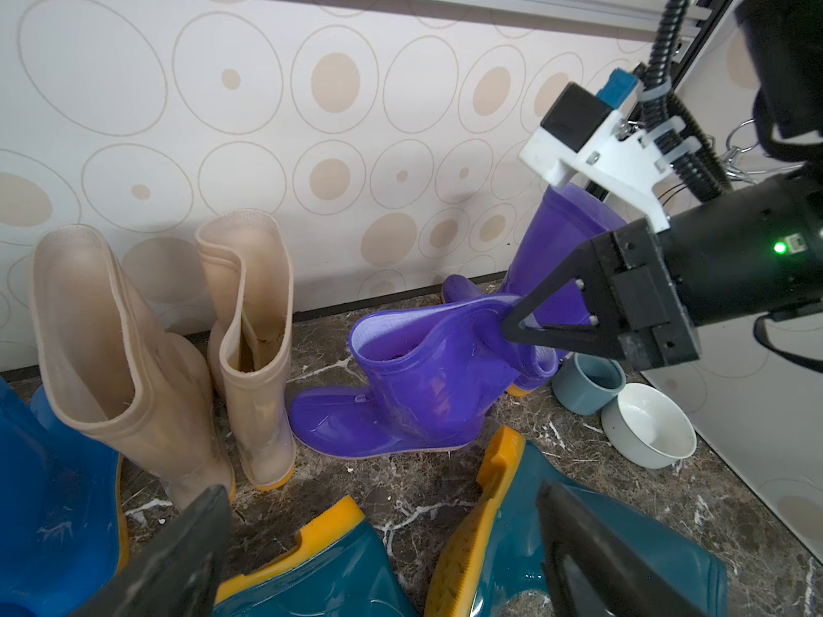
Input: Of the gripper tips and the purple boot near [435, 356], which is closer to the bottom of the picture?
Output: The gripper tips
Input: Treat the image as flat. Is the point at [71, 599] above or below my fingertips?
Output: Below
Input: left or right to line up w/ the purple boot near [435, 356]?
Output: Right
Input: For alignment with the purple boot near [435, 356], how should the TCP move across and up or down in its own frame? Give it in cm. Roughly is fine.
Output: 4 cm right; 5 cm down
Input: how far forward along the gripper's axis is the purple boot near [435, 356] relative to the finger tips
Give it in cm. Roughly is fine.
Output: 15 cm
